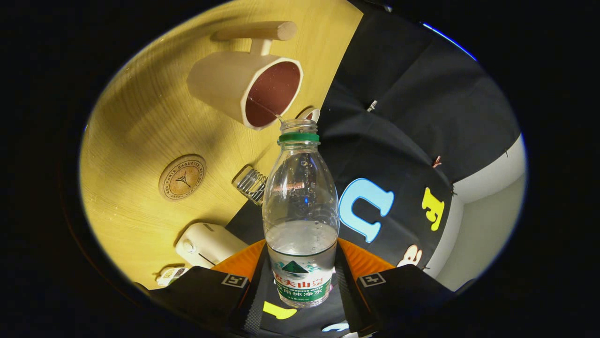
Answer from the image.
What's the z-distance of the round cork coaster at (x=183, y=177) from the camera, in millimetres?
190 mm

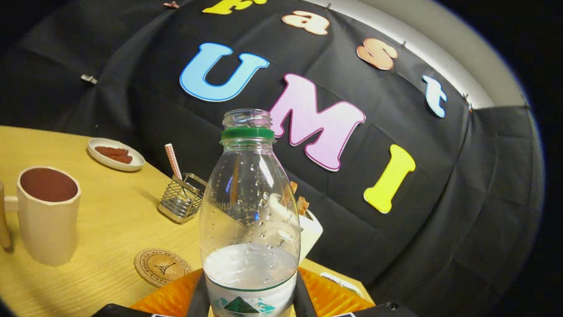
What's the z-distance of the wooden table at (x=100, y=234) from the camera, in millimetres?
197 mm

